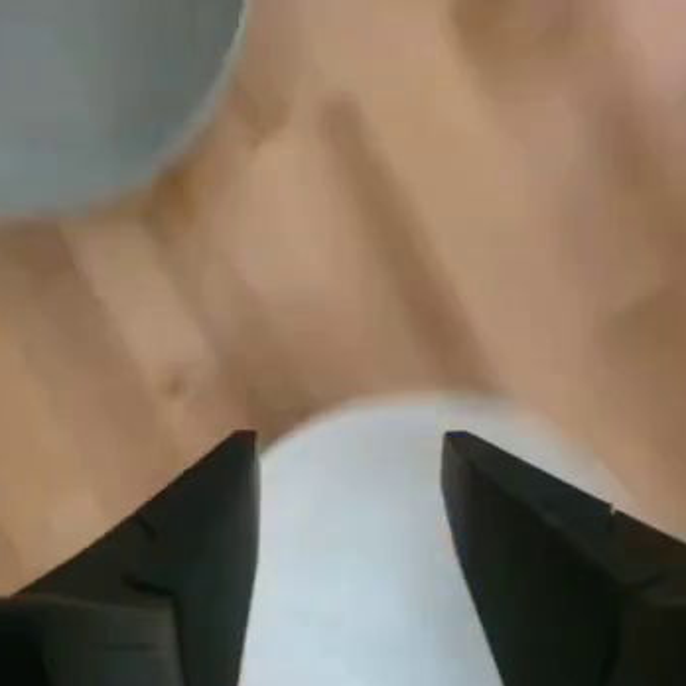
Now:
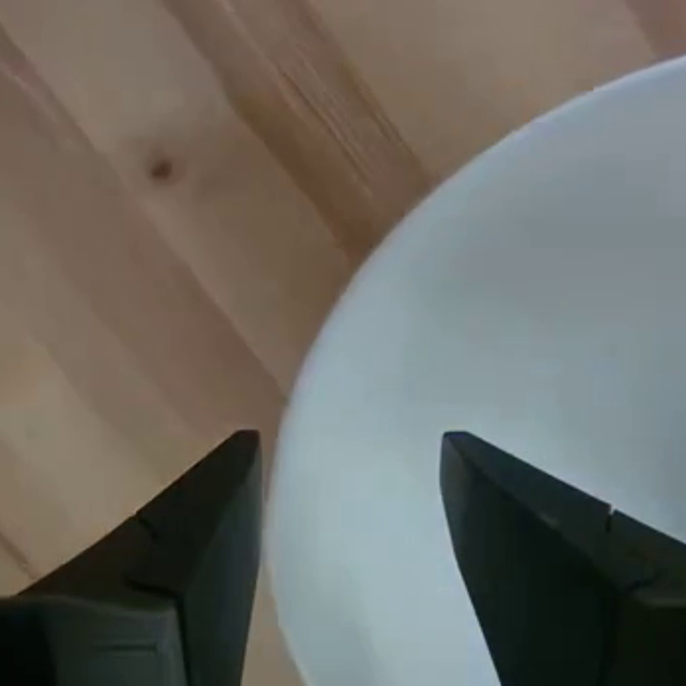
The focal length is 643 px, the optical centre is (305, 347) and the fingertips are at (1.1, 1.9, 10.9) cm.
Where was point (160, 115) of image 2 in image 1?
[179, 358]
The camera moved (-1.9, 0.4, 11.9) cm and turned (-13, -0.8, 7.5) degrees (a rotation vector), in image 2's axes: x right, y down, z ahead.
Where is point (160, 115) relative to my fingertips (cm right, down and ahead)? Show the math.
Match in image 1: (179, 358)
Lens distortion: small
Without the rotation = (179, 358) rotated by (13, 0.8, -7.5) degrees = (179, 227)
Parallax in y = 227 - 115 = 112 px
Pixels from centre = 227 - 347 = -120 px
Depth = (focal length × move down - pixels from centre × move ahead) / parallax = (643 × 0.4 - (-120) × 11.9) / 112 = (257.2 - (-1428)) / 112 = 1685.2 / 112 = 15.0 cm
Right of the camera = (x - centre x) × depth / focal length = (160 - 305) × 15.0 / 643 = -3.4 cm
Down from the camera = (y - centre y) × depth / focal length = (115 - 347) × 15.0 / 643 = -5.4 cm
Offset = (right, down, depth) - fingertips = (-3.4, -5.4, 15.0) - (1.1, 1.9, 10.9) = (-4.5, -7.3, 4.1) cm
Between the fingers? no
